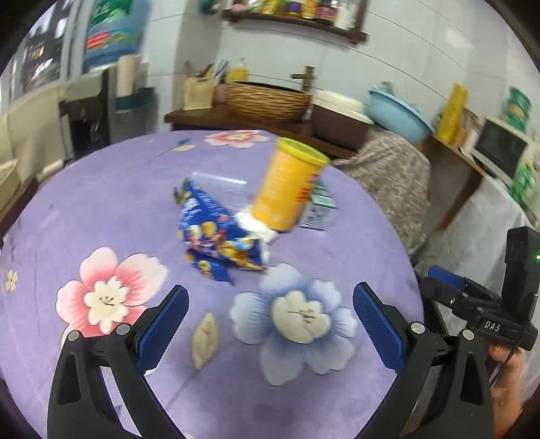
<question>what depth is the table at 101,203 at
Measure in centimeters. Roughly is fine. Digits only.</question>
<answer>25</answer>
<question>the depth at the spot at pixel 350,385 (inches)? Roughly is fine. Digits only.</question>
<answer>6</answer>
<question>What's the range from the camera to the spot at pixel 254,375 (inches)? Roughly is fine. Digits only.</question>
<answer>6</answer>
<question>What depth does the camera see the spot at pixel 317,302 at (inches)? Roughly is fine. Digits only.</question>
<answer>9</answer>
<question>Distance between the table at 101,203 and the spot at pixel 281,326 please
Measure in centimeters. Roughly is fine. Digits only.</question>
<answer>32</answer>
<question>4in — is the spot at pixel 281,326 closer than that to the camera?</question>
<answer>No</answer>
